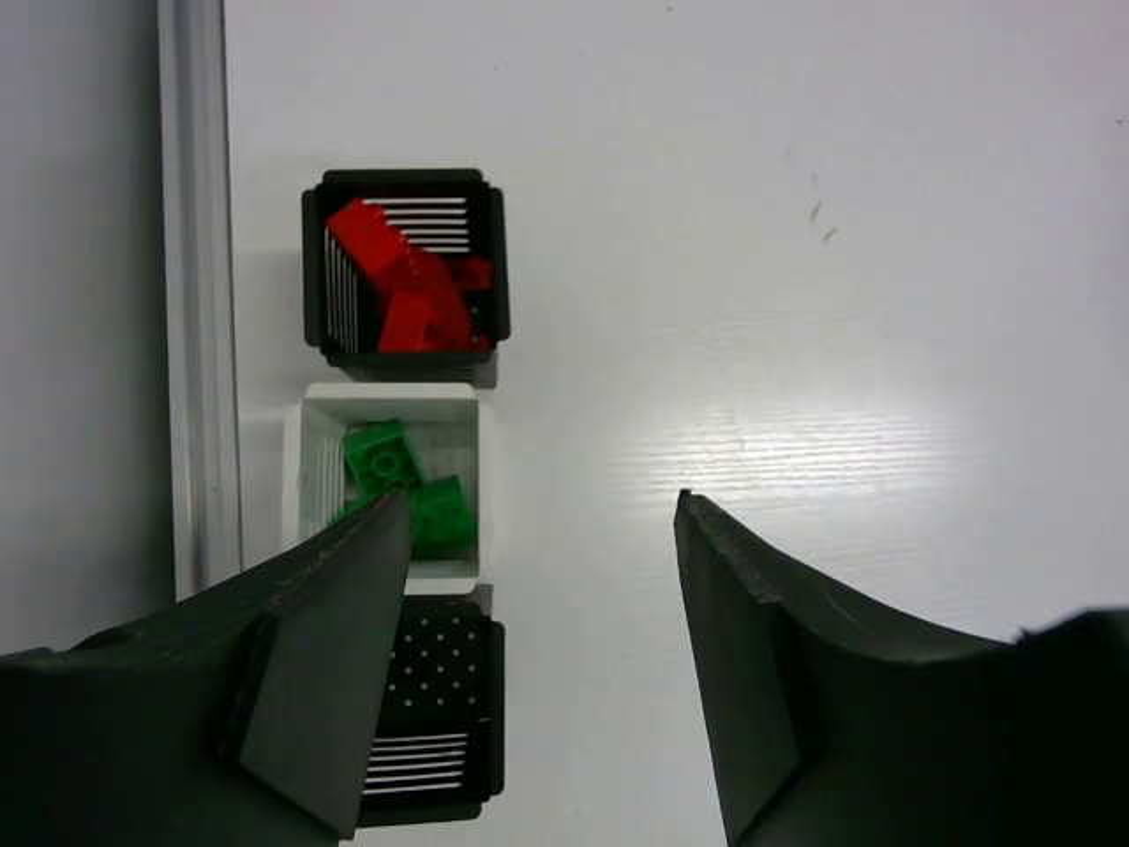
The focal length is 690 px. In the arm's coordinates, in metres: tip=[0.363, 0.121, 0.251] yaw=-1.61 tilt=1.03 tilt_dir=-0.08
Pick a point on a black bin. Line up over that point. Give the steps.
Black bin: at (343, 316)
Going straight down, the gripper lands at: (527, 525)
Error right in the picture ≈ -0.086 m
Error up in the picture ≈ 0.095 m
Picture right, in the arm's axes = (cos(yaw), sin(yaw)) = (cos(-1.61), sin(-1.61)) = (-0.039, -0.999)
Picture up, in the arm's axes = (-sin(yaw), cos(yaw)) = (0.999, -0.039)
Move = error right × picture right + error up × picture up = -0.086 × (-0.039, -0.999) + 0.095 × (0.999, -0.039) = (0.098, 0.082) m
Target = tip + move = (0.363, 0.121) + (0.098, 0.082) = (0.461, 0.203) m
Length of the move = √(0.098² + 0.082²) = 0.128 m
Lined up to begin with (within 0.02 m)? 0.128 ≥ 0.02, so no
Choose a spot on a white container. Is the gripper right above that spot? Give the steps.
White container: at (311, 449)
Going straight down, the gripper lands at: (527, 525)
Error right in the picture ≈ -0.094 m
Error up in the picture ≈ 0.031 m
Picture right, in the arm's axes = (cos(yaw), sin(yaw)) = (cos(-1.61), sin(-1.61)) = (-0.039, -0.999)
Picture up, in the arm's axes = (-sin(yaw), cos(yaw)) = (0.999, -0.039)
Move = error right × picture right + error up × picture up = -0.094 × (-0.039, -0.999) + 0.031 × (0.999, -0.039) = (0.035, 0.093) m
Target = tip + move = (0.363, 0.121) + (0.035, 0.093) = (0.398, 0.214) m
Length of the move = √(0.035² + 0.093²) = 0.099 m
Lined up (within 0.02 m)? 0.099 ≥ 0.02, so no
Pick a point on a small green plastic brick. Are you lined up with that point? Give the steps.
Small green plastic brick: at (381, 463)
Going straight down, the gripper lands at: (527, 525)
Error right in the picture ≈ -0.076 m
Error up in the picture ≈ 0.032 m
Picture right, in the arm's axes = (cos(yaw), sin(yaw)) = (cos(-1.61), sin(-1.61)) = (-0.039, -0.999)
Picture up, in the arm's axes = (-sin(yaw), cos(yaw)) = (0.999, -0.039)
Move = error right × picture right + error up × picture up = -0.076 × (-0.039, -0.999) + 0.032 × (0.999, -0.039) = (0.035, 0.075) m
Target = tip + move = (0.363, 0.121) + (0.035, 0.075) = (0.398, 0.196) m
Length of the move = √(0.035² + 0.075²) = 0.083 m
Lined up (within 0.02 m)? 0.083 ≥ 0.02, so no
